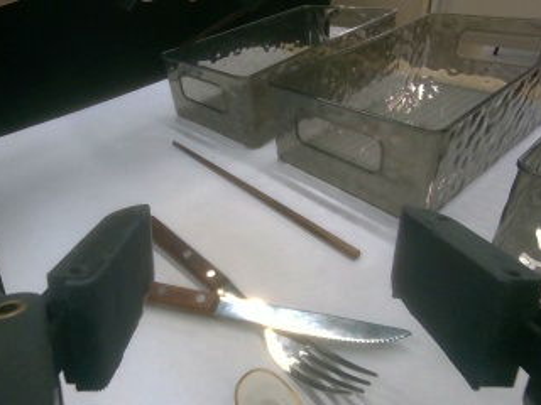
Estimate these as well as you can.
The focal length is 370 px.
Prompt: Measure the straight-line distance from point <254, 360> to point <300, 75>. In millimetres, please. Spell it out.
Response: two hundred forty-five millimetres

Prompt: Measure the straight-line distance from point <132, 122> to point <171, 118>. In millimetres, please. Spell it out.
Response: fifty-two millimetres

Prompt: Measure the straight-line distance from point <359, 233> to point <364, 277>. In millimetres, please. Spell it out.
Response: forty-one millimetres

